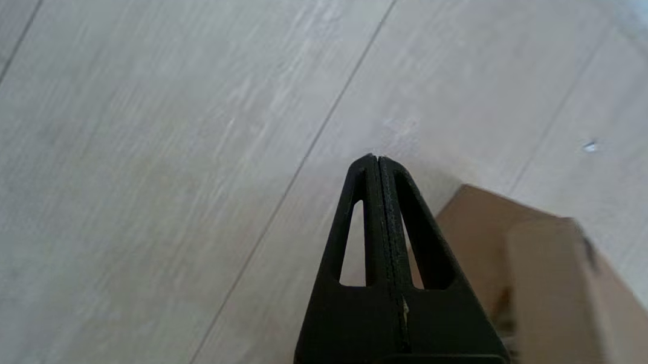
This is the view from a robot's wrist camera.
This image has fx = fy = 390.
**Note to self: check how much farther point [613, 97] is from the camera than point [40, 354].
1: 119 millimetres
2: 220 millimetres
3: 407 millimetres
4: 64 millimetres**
4

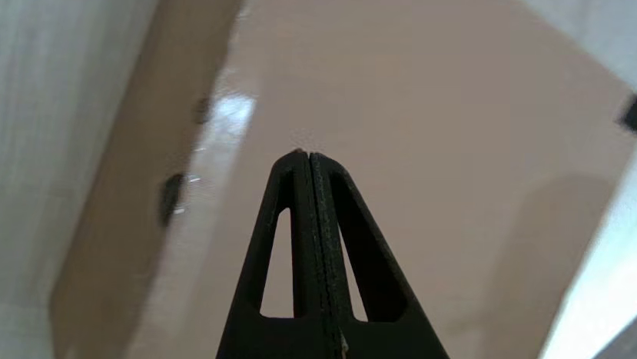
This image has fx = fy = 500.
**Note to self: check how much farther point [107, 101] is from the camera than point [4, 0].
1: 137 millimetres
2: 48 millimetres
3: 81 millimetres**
2

